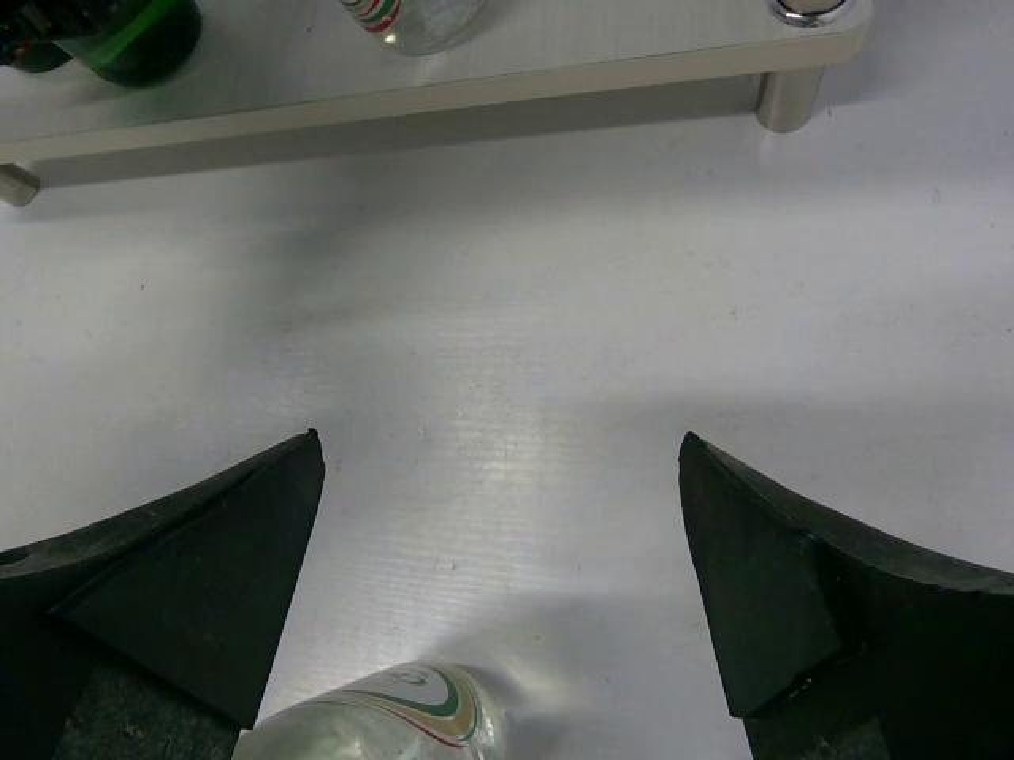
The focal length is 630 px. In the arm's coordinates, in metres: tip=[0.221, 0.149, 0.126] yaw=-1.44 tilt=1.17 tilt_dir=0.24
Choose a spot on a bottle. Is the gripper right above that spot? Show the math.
Bottle: pixel (420, 711)
Where the gripper would land: (587, 498)
Gap right in the picture: about -0.042 m
Gap up in the picture: about -0.070 m
Picture right, in the arm's axes = (cos(yaw), sin(yaw)) = (cos(-1.44), sin(-1.44)) = (0.130, -0.991)
Picture up, in the arm's axes = (-sin(yaw), cos(yaw)) = (0.991, 0.130)
Move = gap right * picture right + gap up * picture up = -0.042 * (0.130, -0.991) + (-0.070) * (0.991, 0.130) = (-0.075, 0.033) m
Goal = tip + move = (0.221, 0.149) + (-0.075, 0.033) = (0.146, 0.182) m
Length of the move = sqrt((-0.075)^2 + 0.033^2) = 0.082 m
Lined up (within 0.02 m)? 0.082 >= 0.02, so no
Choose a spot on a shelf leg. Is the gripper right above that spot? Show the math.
Shelf leg: pixel (786, 102)
Where the gripper would land: (587, 498)
Gap right in the picture: about 0.095 m
Gap up in the picture: about 0.166 m
Picture right, in the arm's axes = (cos(yaw), sin(yaw)) = (cos(-1.44), sin(-1.44)) = (0.130, -0.991)
Picture up, in the arm's axes = (-sin(yaw), cos(yaw)) = (0.991, 0.130)
Move = gap right * picture right + gap up * picture up = 0.095 * (0.130, -0.991) + 0.166 * (0.991, 0.130) = (0.177, -0.073) m
Goal = tip + move = (0.221, 0.149) + (0.177, -0.073) = (0.398, 0.076) m
Length of the move = sqrt(0.177^2 + (-0.073)^2) = 0.191 m
Lined up (within 0.02 m)? 0.191 >= 0.02, so no
